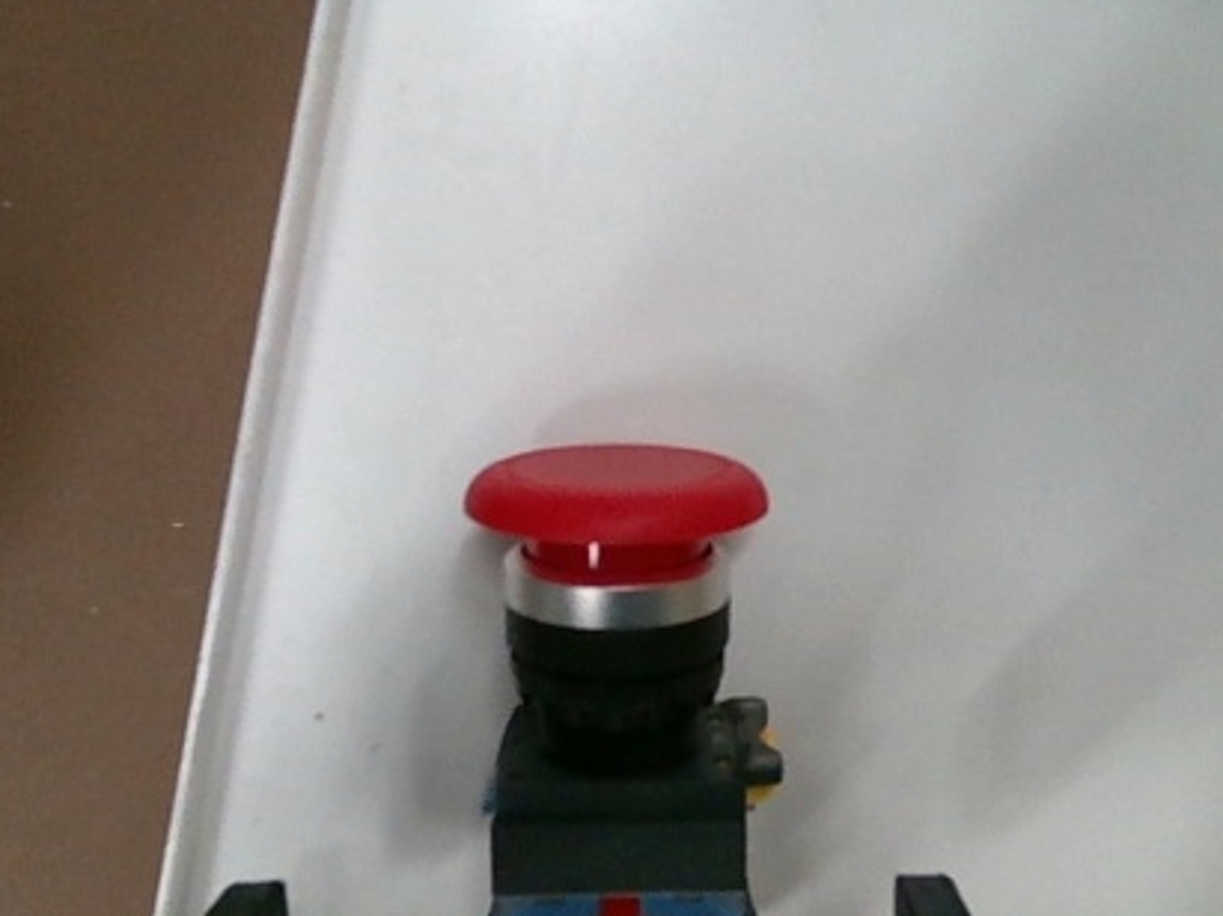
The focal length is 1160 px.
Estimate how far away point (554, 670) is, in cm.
15.4
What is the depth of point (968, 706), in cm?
18.6
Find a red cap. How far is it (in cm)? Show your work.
Pixel: (596, 513)
Edges: (468, 513), (763, 513)
Size in the image = 763 − 468 = 295 px
Actual size ≈ 4.0 cm
Distance from the camera = focal length × actual size / size in the image = 1160 × 4.0 / 295 = 15.7 cm
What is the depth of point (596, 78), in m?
0.164
